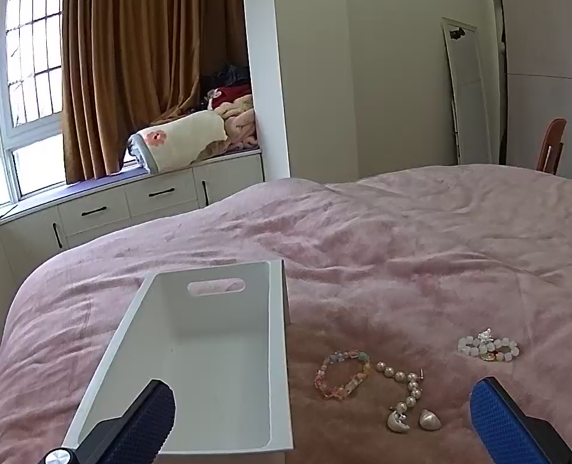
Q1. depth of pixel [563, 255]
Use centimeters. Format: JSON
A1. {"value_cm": 58.1}

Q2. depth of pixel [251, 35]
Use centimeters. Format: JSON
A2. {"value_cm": 170.3}

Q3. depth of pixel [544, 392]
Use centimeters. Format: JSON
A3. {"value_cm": 29.2}

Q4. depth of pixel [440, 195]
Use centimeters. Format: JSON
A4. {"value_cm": 101.7}

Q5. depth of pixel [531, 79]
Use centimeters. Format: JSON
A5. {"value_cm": 199.9}

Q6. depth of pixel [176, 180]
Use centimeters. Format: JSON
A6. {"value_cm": 178.4}

